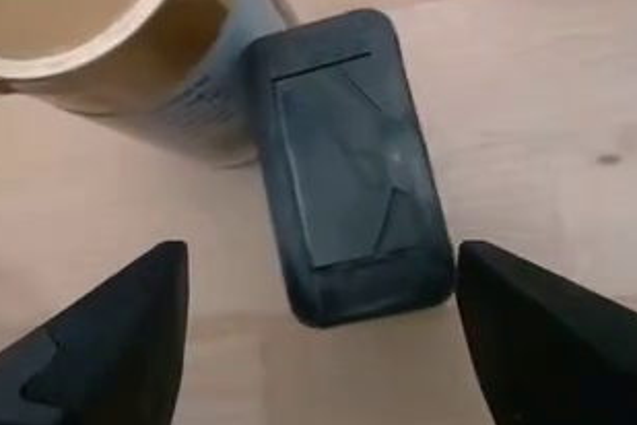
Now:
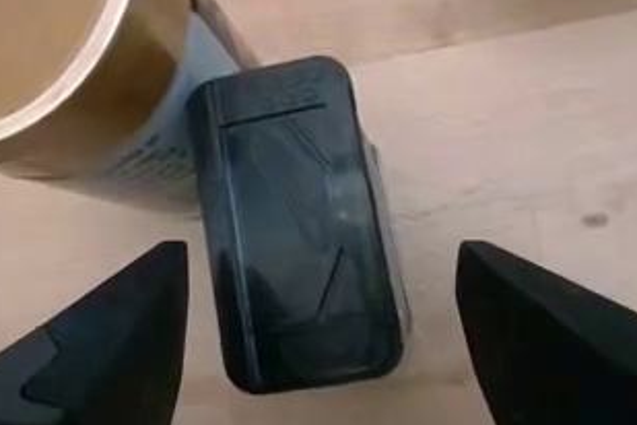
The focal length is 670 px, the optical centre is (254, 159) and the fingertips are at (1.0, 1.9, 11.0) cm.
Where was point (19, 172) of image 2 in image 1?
[75, 105]
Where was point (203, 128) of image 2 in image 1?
[256, 80]
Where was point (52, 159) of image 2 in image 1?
[108, 95]
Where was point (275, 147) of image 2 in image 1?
[328, 95]
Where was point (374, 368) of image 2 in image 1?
[428, 297]
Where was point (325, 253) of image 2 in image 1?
[380, 191]
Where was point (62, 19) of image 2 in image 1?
out of view
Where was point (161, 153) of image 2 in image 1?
[209, 95]
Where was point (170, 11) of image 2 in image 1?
out of view
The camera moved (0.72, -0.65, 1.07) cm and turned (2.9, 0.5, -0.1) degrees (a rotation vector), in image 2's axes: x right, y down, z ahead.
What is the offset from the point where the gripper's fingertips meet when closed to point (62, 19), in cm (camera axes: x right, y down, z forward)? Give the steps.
Match in image 1: out of view, so can't triangulate
Depth ~ 10.2 cm
Right of the camera = (x - centre x) * depth / focal length = (62 - 254) * 10.2 / 670 = -2.9 cm
Down from the camera = (y - centre y) * depth / focal length = (19 - 159) * 10.2 / 670 = -2.1 cm
From the fingertips = (right, down, depth) - fingertips = (-2.9, -2.1, 10.2) - (1.0, 1.9, 11.0) = (-3.9, -4.0, -0.8) cm
Between the fingers? no
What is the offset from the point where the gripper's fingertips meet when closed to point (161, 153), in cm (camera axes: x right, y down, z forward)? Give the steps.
Match in image 1: (209, 95)
Lens distortion: small
Corrected for the turn = (209, 95) rotated by (-2.9, -0.5, 0.1) degrees = (203, 129)
Parallax in x = 203 - 161 = 42 px
Pixels from centre = 203 - 254 = -51 px
Depth = (focal length * move right - pixels from centre * move ahead) / parallax = (670 * 0.72 - (-51) * 1.07) / 42 = (482.4 - (-54.57)) / 42 = 536.97 / 42 = 12.8 cm
Right of the camera = (x - centre x) * depth / focal length = (161 - 254) * 12.8 / 670 = -1.8 cm
Down from the camera = (y - centre y) * depth / focal length = (153 - 159) * 12.8 / 670 = -0.1 cm
From the fingertips = (right, down, depth) - fingertips = (-1.8, -0.1, 12.8) - (1.0, 1.9, 11.0) = (-2.8, -2.0, 1.8) cm
Between the fingers? no
